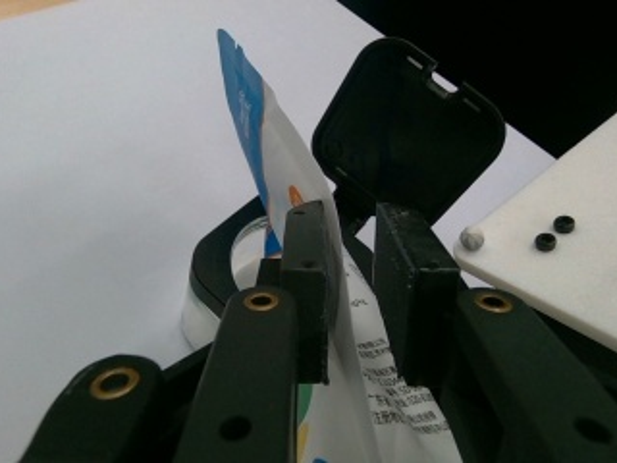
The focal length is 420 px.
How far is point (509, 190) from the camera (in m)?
0.41
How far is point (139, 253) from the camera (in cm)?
25.5
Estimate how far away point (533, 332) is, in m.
0.07
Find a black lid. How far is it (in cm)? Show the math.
Pixel: (409, 136)
Endpoints: (336, 95), (465, 190)
Apparent size = √((465 - 336)² + (190 - 95)²) = 160 px
Actual size ≈ 7.2 cm
Distance from the camera = focal length × actual size / apparent size = 420 × 7.2 / 160 = 18.9 cm
